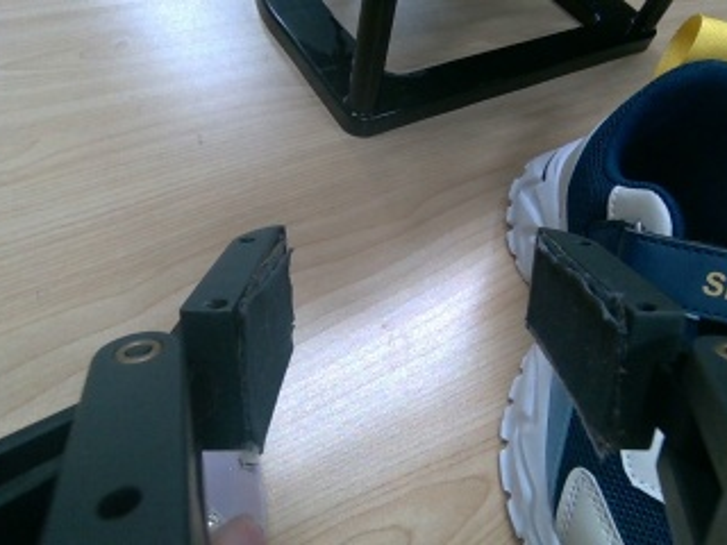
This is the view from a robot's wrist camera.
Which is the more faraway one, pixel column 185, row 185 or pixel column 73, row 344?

pixel column 185, row 185

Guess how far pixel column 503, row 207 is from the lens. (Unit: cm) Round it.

26

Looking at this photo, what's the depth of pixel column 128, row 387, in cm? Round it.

7

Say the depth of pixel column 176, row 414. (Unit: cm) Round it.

6

